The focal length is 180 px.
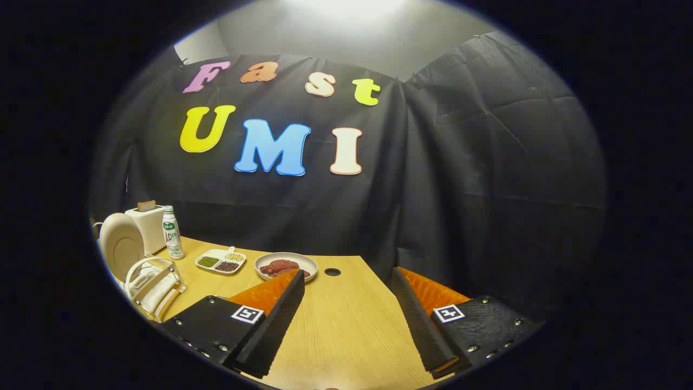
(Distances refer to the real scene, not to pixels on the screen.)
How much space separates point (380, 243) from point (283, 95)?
108.4cm

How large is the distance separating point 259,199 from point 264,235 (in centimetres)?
19.2

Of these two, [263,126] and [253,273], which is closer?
[253,273]

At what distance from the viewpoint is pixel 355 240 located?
2.921 ft

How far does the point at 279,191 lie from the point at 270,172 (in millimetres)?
110

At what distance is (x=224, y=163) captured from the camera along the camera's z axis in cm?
66.3

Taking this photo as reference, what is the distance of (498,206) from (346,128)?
843mm

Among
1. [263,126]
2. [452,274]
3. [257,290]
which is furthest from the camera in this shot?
[263,126]

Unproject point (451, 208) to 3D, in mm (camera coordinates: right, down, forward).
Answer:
(448, 35, 705)

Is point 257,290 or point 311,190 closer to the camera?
point 257,290

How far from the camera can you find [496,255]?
0.459 m

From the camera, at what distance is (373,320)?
277 millimetres

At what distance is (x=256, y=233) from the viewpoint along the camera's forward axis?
73.2 centimetres

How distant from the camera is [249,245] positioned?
0.718 meters

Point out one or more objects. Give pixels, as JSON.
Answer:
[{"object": "white toaster", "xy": [147, 221]}, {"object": "green-labelled bottle", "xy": [172, 233]}, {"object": "white wire dish rack", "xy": [151, 284]}, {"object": "pale plate", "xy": [120, 244]}]

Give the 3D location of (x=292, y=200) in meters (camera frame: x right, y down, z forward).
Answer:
(-0.271, -0.007, 0.792)

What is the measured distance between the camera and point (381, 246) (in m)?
0.943

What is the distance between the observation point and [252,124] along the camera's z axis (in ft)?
2.305
